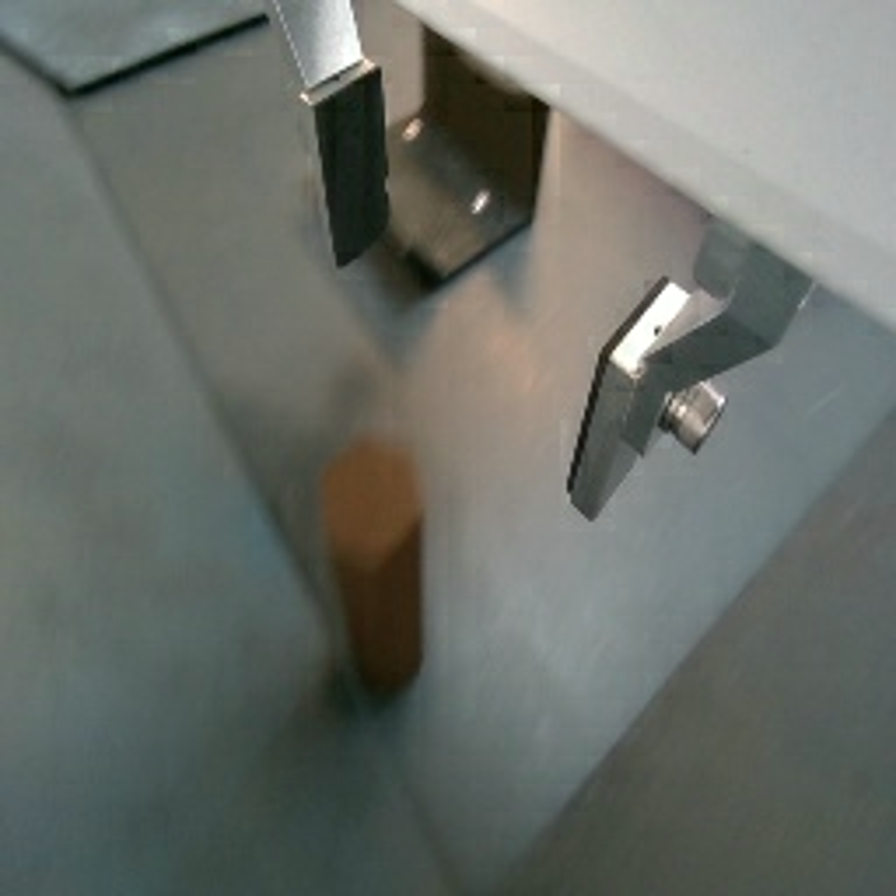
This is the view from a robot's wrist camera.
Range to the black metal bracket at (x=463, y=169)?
Looks like 14.8 inches.
